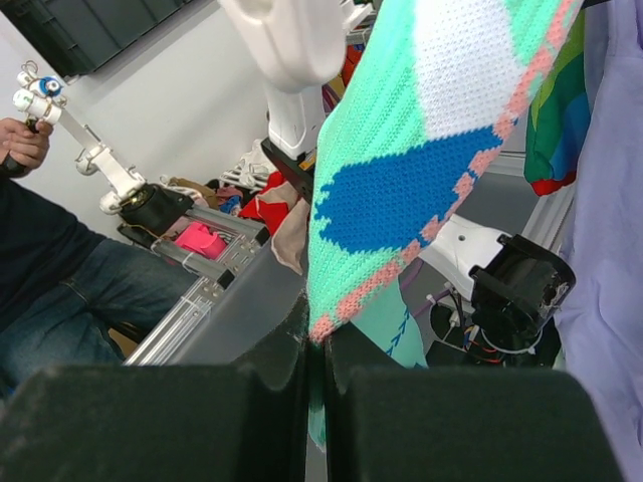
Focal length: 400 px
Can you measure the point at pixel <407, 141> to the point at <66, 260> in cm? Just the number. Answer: 101.3
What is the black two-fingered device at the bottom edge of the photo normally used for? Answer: It is normally used for grasping and holding objects.
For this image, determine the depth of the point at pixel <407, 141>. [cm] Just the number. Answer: 9.6
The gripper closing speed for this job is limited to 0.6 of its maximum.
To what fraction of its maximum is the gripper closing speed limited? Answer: 0.6 of its maximum
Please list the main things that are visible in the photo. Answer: Gripper, knitted fabric, robotic arms, metal rails, assorted cloths, person
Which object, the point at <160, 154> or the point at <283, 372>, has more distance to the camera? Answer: point at <160, 154>
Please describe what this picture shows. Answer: A robot's black gripper pinches a colourful knitted item, with robotic arms, assorted fabrics and a partly visible person in the surroundings.
